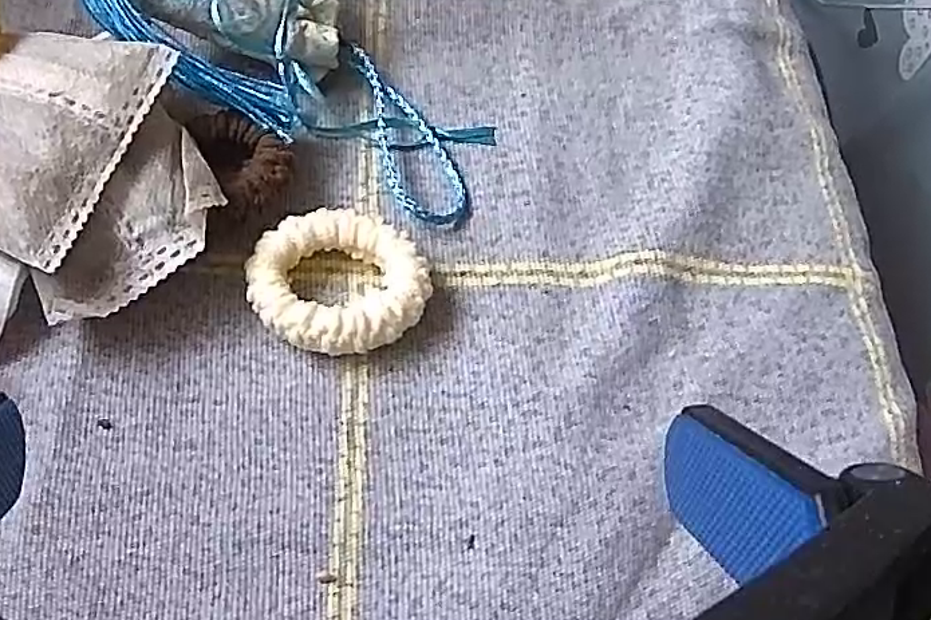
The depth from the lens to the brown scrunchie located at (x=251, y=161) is 27.1 centimetres.
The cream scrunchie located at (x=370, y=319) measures 4.6 centimetres across.
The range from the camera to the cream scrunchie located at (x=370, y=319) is 24.5 centimetres.
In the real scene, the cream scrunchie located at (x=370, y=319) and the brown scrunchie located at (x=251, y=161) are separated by 5.7 centimetres, point to point.
